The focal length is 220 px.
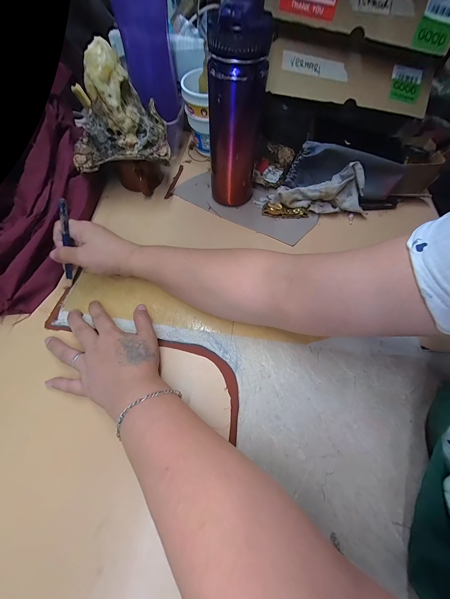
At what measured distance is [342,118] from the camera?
15.21 inches

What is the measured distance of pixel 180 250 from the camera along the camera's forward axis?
0.278m

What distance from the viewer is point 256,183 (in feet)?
1.370

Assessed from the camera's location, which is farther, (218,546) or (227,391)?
(227,391)

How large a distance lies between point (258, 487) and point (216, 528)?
0.117 ft

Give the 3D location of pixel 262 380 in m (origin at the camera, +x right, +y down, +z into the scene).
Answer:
(0.043, 0.094, 0.259)

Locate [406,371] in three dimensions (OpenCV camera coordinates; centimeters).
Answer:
(21.4, 8.5, 26.6)

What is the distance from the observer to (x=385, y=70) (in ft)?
1.155

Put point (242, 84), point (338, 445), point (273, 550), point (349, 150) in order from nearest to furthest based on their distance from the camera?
point (273, 550), point (338, 445), point (242, 84), point (349, 150)

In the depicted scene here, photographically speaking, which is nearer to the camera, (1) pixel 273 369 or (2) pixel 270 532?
(2) pixel 270 532

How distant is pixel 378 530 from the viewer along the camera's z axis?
200 millimetres

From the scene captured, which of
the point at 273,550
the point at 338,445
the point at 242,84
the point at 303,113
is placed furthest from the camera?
the point at 303,113

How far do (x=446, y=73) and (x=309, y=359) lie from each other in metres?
2.372

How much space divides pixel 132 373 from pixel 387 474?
0.267 metres

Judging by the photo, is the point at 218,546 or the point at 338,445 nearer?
the point at 218,546

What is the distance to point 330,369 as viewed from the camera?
267mm

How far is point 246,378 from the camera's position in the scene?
259 mm

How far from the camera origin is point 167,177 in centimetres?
43.5

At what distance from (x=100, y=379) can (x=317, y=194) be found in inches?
15.80

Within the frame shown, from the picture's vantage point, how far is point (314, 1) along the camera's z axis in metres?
0.295

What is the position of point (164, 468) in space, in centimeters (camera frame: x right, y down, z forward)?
(-4.1, 11.6, 15.4)

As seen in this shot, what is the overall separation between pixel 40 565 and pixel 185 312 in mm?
269

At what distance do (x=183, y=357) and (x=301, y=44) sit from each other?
479 millimetres
